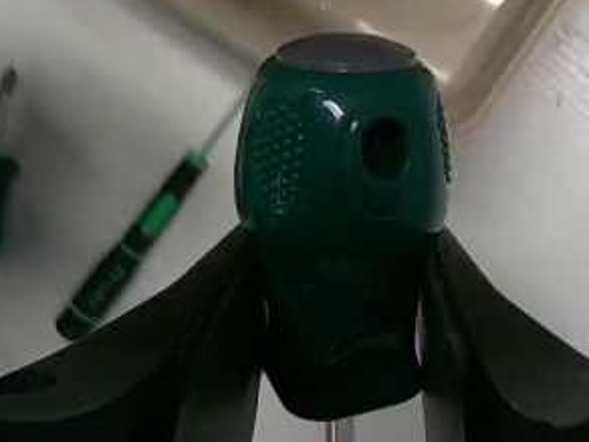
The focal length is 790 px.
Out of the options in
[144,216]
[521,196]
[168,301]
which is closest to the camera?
[168,301]

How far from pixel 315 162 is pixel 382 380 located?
40 mm

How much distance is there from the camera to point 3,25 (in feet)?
1.20

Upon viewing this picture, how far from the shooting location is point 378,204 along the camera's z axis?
4.73 inches

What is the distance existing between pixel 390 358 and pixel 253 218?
33mm

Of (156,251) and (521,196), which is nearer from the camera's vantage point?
(521,196)

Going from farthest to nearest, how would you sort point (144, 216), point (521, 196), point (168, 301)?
1. point (144, 216)
2. point (521, 196)
3. point (168, 301)

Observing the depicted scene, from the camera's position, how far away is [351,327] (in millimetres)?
129

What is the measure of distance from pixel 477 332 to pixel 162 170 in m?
0.28

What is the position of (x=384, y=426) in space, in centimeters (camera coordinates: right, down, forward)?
(3.9, 8.7, 34.2)

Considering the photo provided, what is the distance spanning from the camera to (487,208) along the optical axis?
0.32 meters

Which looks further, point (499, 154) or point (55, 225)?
point (55, 225)

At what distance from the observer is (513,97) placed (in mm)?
310

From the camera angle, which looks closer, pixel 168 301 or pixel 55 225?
pixel 168 301

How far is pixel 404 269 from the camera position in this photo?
127 millimetres

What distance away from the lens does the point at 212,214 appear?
350 millimetres

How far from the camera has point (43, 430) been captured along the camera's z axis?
0.06 metres

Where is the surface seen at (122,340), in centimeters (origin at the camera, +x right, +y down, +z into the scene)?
(-1.9, 1.3, 9.3)

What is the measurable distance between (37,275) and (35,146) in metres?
0.06

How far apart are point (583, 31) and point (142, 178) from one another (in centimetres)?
19.8

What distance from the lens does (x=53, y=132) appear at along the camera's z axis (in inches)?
14.39

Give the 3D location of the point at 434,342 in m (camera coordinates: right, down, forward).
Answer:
(0.020, 0.018, 0.115)

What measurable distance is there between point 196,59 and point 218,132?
1.30 inches
